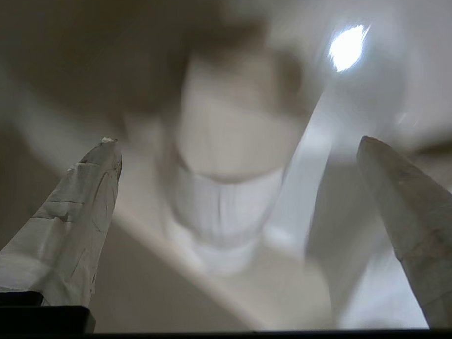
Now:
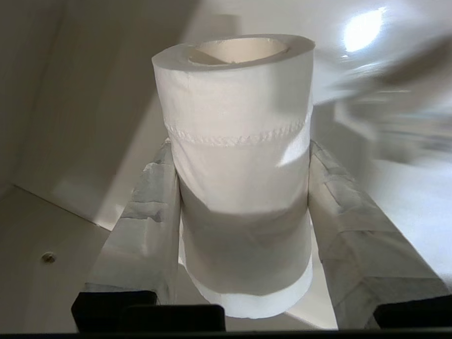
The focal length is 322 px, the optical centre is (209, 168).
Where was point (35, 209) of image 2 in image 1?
[26, 155]
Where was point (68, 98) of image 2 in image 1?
[101, 56]
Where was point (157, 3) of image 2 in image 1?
out of view
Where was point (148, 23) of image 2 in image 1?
[217, 15]
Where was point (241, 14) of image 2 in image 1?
[309, 42]
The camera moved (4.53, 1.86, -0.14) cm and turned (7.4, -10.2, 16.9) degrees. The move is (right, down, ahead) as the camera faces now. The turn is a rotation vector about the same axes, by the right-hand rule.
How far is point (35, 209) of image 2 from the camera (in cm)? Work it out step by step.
Match in image 1: (26, 155)
Lens distortion: small
With the camera's turn undone = (26, 155) rotated by (-7.4, 10.2, -16.9) degrees = (103, 238)
Shift in x = 103 - 35 = 68 px
Pixels from centre = 103 - 209 = -106 px
Depth = (focal length × move right - pixels from centre × move ahead) / shift = (322 × 4.53 - (-106) × (-0.14)) / 68 = (1458.66 - 14.84) / 68 = 1443.82 / 68 = 21.2 cm
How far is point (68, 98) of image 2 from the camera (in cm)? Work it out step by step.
Match in image 1: (101, 56)
Lens distortion: small
With the camera's turn undone = (101, 56) rotated by (-7.4, 10.2, -16.9) degrees = (144, 130)
Shift in x = 144 - 68 = 76 px
Pixels from centre = 144 - 209 = -65 px
Depth = (focal length × move right - pixels from centre × move ahead) / shift = (322 × 4.53 - (-65) × (-0.14)) / 76 = (1458.66 - 9.1) / 76 = 1449.56 / 76 = 19.1 cm
